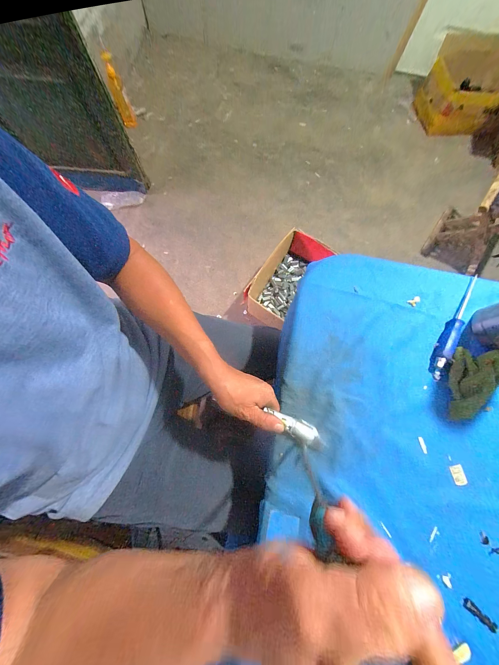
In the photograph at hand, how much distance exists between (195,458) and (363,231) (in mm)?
1333

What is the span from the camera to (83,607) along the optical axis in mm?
178

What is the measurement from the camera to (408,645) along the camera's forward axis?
87 millimetres

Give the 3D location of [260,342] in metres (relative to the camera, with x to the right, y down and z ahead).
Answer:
(0.025, 0.022, 0.500)

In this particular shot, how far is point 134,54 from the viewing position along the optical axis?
1147 millimetres

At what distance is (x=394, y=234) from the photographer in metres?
1.31

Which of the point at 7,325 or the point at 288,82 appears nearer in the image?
the point at 7,325

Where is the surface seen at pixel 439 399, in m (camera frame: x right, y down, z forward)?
(0.293, 0.103, 0.350)

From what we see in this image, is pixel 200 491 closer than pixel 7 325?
No

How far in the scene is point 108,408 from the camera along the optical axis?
31.5 cm

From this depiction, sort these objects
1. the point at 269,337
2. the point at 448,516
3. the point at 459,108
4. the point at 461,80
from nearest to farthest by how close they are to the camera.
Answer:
the point at 448,516 < the point at 269,337 < the point at 459,108 < the point at 461,80

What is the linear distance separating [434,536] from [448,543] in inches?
0.81

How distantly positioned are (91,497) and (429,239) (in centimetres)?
162.9

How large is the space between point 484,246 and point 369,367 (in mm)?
1226

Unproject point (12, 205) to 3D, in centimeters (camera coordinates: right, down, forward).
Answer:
(-18.5, -9.9, 17.7)

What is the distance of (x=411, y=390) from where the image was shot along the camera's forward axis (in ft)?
1.18

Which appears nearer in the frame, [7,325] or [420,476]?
[7,325]

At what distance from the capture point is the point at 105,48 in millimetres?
1019

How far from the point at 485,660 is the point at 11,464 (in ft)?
1.92

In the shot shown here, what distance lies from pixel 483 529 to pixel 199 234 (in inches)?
51.35

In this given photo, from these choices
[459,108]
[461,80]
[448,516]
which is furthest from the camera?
[461,80]

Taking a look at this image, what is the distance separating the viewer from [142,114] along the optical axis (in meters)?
1.43

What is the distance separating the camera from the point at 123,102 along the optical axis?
115.9 cm
